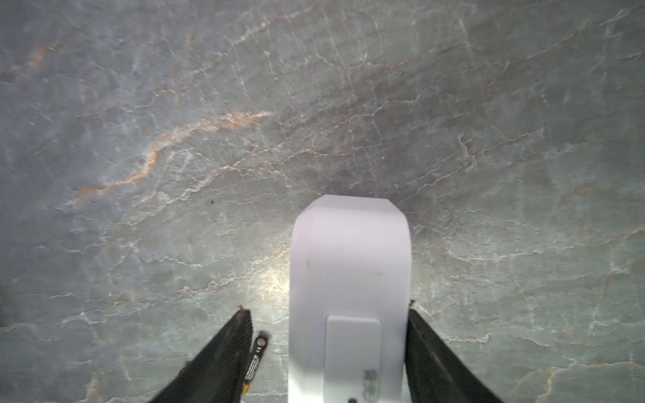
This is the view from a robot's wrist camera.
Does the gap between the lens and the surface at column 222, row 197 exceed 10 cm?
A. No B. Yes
B. Yes
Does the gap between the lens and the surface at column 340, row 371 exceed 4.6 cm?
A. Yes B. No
A. Yes
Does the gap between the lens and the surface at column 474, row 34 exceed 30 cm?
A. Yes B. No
B. No
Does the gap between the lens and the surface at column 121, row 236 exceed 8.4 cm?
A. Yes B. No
A. Yes
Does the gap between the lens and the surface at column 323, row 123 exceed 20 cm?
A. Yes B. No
B. No
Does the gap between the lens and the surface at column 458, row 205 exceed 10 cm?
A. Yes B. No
A. Yes
